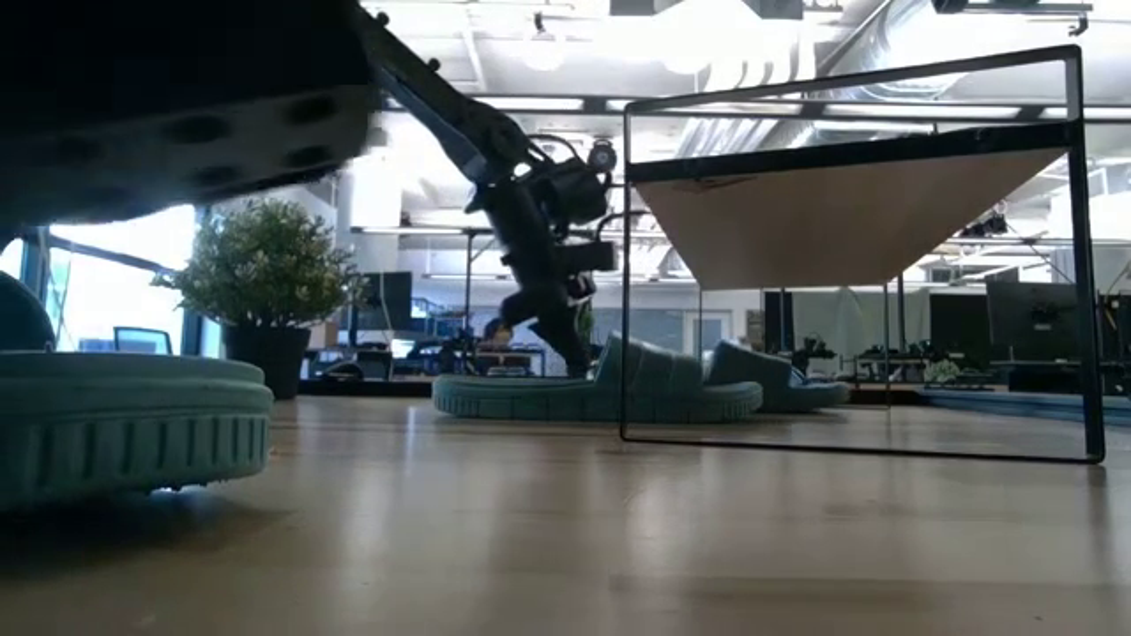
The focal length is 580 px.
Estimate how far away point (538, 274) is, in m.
0.60
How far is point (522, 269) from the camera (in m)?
0.60
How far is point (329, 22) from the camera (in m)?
0.51
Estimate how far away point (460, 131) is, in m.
0.57
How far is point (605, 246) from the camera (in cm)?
58.7
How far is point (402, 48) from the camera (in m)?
0.55
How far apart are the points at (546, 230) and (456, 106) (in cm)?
15.3
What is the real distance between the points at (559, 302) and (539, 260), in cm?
8.3
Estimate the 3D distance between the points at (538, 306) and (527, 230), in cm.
10.3
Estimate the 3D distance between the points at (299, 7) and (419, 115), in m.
0.14
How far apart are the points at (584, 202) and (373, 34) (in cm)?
26.4
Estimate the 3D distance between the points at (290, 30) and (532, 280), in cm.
32.7
